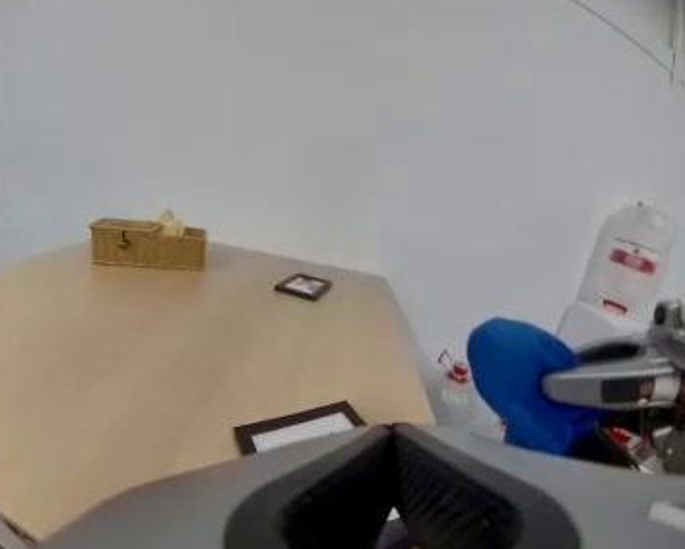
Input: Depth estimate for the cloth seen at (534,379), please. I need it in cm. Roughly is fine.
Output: 20 cm
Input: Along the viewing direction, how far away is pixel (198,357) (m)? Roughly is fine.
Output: 0.43 m
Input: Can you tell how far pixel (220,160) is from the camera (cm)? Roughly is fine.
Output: 103 cm
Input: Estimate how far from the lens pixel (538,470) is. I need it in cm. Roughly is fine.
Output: 5 cm
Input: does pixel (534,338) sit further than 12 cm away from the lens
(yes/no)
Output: Yes
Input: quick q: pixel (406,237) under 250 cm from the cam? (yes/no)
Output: Yes
